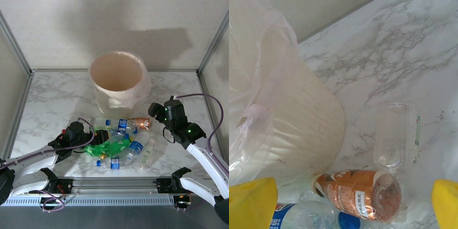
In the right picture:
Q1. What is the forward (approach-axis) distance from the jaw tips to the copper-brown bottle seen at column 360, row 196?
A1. Close to 8 cm.

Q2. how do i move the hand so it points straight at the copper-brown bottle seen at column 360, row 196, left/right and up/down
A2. Go 1 cm to the right and 9 cm down.

